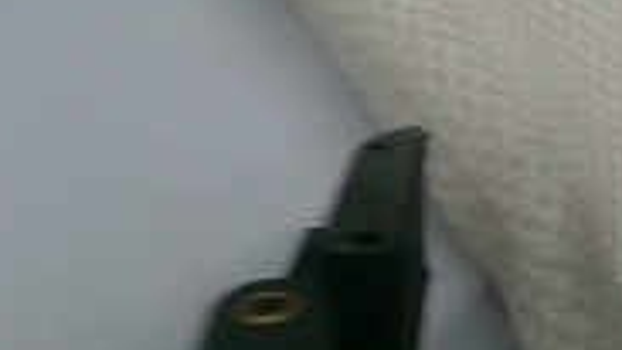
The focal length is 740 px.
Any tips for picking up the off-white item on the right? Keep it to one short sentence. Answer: It looks soft and textured, so pinch a fold or edge and lift gently.
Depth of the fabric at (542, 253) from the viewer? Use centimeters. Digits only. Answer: 9.6
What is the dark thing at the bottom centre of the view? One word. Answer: Gripper
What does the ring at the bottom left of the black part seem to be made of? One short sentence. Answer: It looks like a brass-coloured metal.
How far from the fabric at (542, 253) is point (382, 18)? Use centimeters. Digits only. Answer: 4.5
